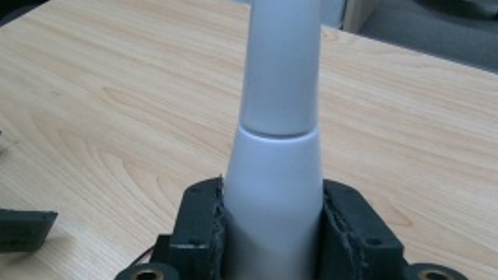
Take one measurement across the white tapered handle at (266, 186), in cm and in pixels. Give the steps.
Actual span ≈ 2.2 cm
Opposite edges: (222, 186), (321, 186)
Apparent span = 321 − 222 = 99 px
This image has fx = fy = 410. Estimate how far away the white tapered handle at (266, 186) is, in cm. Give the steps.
Depth = focal length × actual span / apparent span = 410 × 2.2 / 99 = 9.1 cm
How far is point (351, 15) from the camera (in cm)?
129.7
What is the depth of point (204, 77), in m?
0.34
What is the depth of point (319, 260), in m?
0.10
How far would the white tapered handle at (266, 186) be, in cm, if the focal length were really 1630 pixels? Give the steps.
Depth = focal length × actual span / apparent span = 1630 × 2.2 / 99 = 36.2 cm
